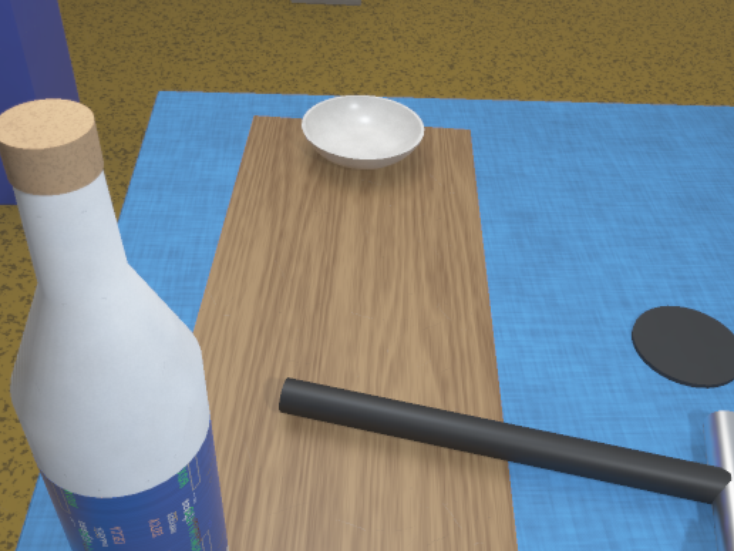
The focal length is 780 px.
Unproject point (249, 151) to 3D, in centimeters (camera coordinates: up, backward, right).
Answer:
(12.4, -78.8, -11.7)

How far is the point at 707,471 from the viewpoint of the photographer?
1.616 ft

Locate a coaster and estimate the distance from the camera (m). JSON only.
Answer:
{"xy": [687, 346], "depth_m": 0.608}

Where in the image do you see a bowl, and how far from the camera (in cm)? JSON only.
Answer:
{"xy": [363, 131], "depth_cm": 81.9}

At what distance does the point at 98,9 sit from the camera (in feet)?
8.304

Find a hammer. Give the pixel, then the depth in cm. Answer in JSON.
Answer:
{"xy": [572, 457], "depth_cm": 50.0}

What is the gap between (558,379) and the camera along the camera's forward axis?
22.88 inches

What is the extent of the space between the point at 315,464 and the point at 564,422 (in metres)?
0.179

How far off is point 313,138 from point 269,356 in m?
0.280

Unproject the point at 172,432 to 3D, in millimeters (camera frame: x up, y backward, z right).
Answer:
(-63, -312, -78)

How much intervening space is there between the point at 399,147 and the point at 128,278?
536 millimetres

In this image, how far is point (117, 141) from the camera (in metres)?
1.963

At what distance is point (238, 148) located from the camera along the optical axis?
2.602ft

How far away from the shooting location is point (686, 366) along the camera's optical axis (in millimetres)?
592

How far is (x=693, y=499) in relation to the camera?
495 millimetres

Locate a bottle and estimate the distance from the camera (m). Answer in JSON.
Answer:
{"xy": [111, 393], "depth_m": 0.290}

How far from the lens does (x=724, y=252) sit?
27.80 inches

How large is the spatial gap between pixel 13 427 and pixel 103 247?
1.175 m
